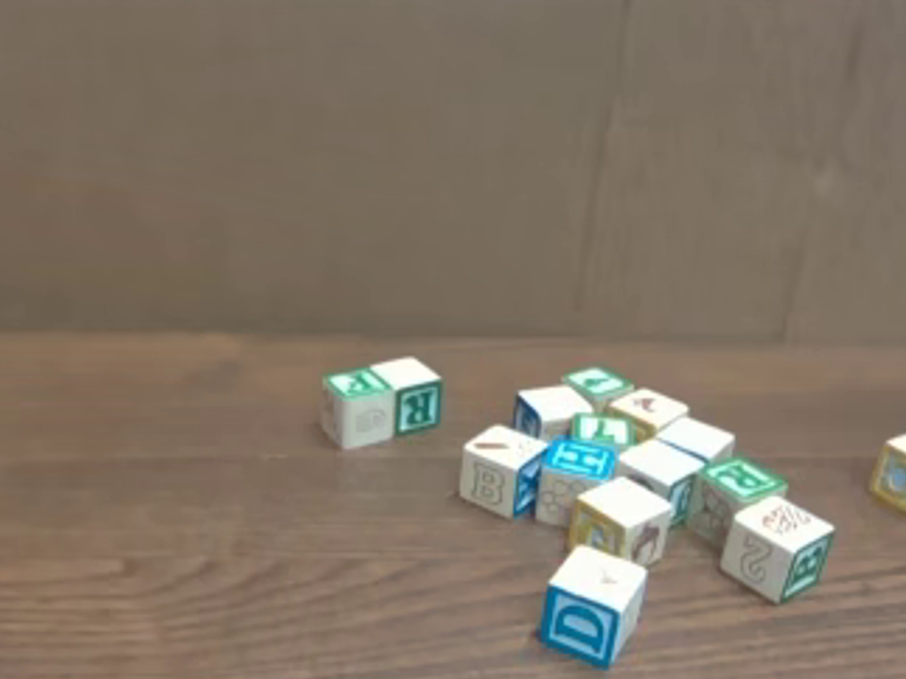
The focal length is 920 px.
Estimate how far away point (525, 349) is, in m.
0.61
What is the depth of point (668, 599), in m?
0.39
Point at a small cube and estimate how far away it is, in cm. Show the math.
Position in the image: (587, 613)
Opposite edges: (574, 654), (610, 557)
Apparent size = √((610 − 574)² + (654 − 557)²) = 103 px
Real size ≈ 4.0 cm
Depth = focal length × real size / apparent size = 920 × 4.0 / 103 = 35.7 cm
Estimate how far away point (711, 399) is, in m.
0.55
